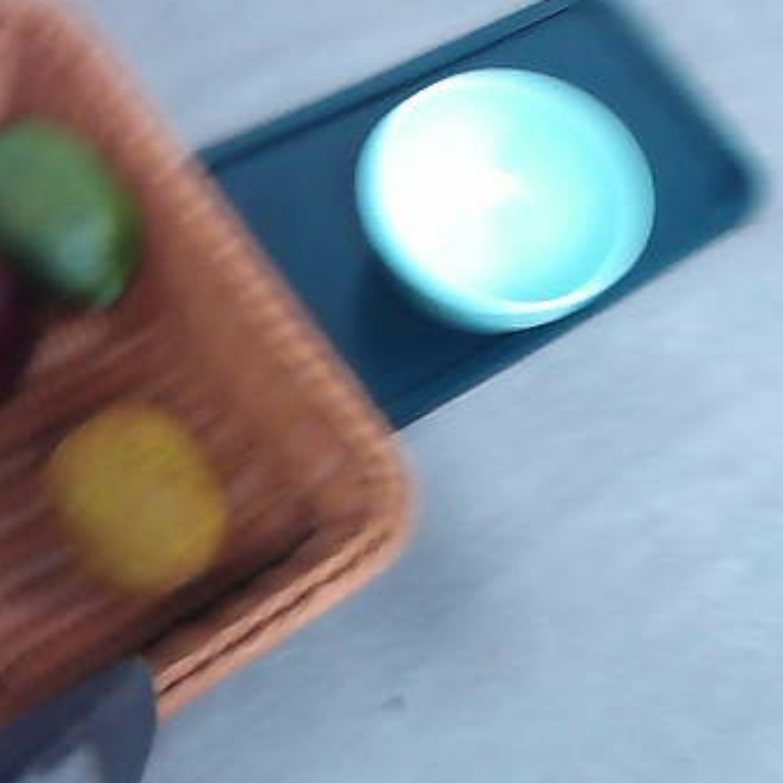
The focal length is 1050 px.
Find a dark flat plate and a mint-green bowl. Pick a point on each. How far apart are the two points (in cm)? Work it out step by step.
Dark flat plate: at (696, 151), depth ≈ 55.7 cm
Mint-green bowl: at (501, 195), depth ≈ 50.8 cm
Gap in the image plane ≈ 10.6 cm
Depth gap = 55.7 − 50.8 = 4.9 cm
Straight-line distance = √(gap in the image plane² + depth gap²) = √(10.6² + 4.9²) = 11.7 cm
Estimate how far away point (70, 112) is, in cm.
44.4
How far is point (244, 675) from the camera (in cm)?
41.4
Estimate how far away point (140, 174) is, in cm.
42.7
